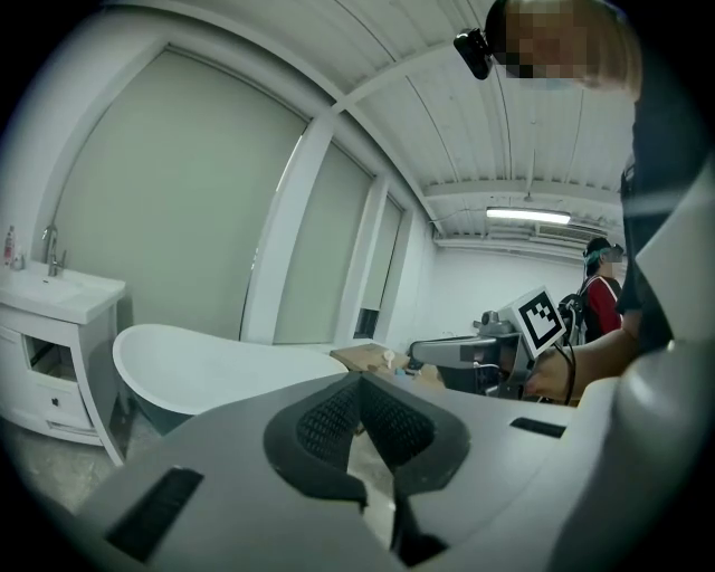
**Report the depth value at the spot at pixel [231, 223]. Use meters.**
0.991 m

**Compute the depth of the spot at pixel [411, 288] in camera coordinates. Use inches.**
108.8 in

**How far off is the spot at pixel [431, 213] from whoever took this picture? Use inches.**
105.5 in

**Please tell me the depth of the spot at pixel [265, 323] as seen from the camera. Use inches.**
45.1 in

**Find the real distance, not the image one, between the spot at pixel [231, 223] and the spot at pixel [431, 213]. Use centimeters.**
289.3 cm

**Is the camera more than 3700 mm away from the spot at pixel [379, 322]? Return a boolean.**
false

